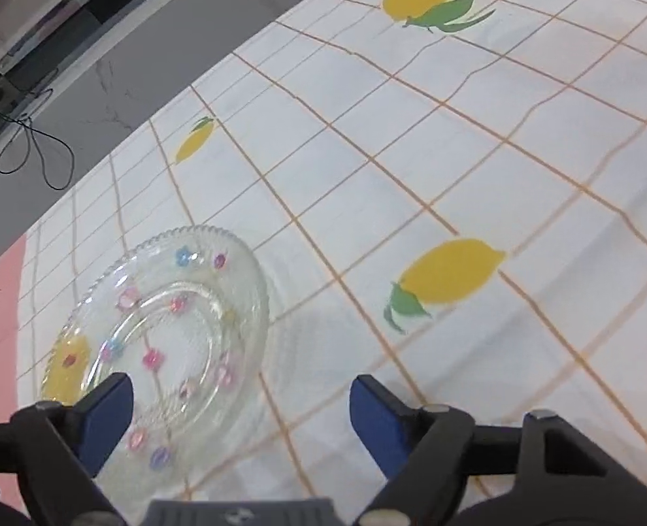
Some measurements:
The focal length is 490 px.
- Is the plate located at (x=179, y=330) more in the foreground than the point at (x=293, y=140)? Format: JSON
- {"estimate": true}
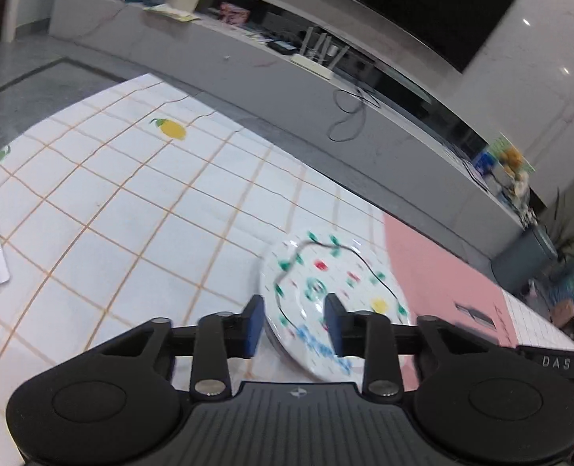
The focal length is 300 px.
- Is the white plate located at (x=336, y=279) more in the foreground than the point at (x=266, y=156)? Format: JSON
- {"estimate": true}
